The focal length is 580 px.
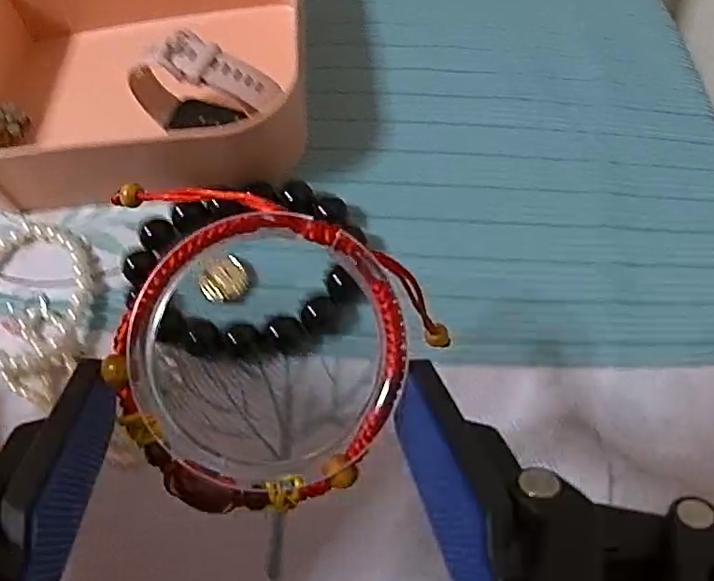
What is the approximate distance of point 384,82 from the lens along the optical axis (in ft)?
0.865

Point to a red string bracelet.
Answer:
(263, 232)

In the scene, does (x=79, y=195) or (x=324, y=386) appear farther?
(x=79, y=195)

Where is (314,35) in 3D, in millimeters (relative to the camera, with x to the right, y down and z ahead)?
(-19, -133, 279)

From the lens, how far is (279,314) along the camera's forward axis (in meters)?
0.209

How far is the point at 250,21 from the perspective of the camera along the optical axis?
283 mm

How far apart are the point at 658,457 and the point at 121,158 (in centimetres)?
24.4

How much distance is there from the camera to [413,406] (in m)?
0.110

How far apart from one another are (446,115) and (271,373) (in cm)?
14.1

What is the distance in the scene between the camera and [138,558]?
18.5cm

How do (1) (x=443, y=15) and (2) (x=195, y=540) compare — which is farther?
(1) (x=443, y=15)

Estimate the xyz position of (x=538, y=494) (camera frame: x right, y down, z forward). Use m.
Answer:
(0.028, 0.031, 0.080)

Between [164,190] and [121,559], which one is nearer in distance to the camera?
[121,559]

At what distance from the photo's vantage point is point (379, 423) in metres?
0.118

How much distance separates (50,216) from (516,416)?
222 millimetres

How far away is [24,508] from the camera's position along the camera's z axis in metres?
0.067

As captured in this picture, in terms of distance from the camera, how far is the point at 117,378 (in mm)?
104

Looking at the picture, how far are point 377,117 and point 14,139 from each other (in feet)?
0.614

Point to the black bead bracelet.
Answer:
(309, 199)
